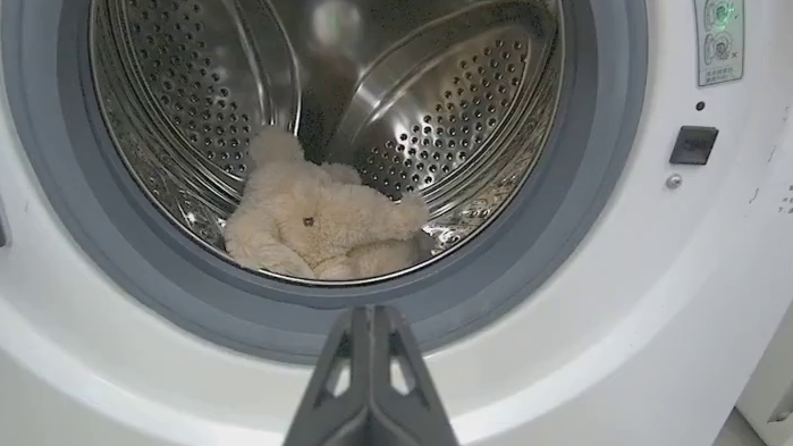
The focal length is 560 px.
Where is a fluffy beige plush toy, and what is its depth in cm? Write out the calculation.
Position in the image: (314, 226)
Endpoints: (244, 192), (416, 244)
Span in pixels = √((416 - 244)² + (244 - 192)²) = 180 px
Actual span ≈ 15.8 cm
Depth = focal length · actual span / span in pixels = 560 · 15.8 / 180 = 49.2 cm
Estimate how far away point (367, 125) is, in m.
0.67
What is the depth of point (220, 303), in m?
0.38
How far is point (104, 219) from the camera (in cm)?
32.5
